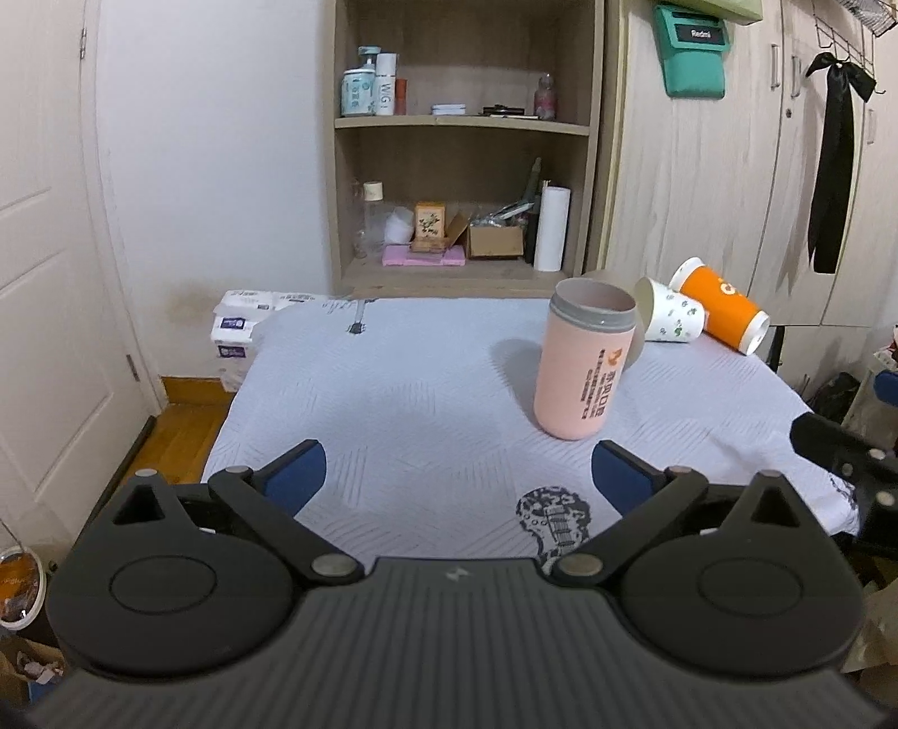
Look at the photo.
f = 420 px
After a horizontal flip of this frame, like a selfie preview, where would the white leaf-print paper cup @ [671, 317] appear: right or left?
Left

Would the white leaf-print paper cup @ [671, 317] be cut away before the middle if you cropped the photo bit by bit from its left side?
No

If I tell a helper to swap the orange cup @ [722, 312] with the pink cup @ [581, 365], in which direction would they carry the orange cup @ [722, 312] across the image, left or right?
Left

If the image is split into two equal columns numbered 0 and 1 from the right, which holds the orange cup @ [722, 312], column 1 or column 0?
Column 0

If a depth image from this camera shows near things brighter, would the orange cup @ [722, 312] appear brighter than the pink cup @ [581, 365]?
No

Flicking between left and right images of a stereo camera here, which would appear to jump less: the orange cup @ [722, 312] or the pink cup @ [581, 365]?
The orange cup

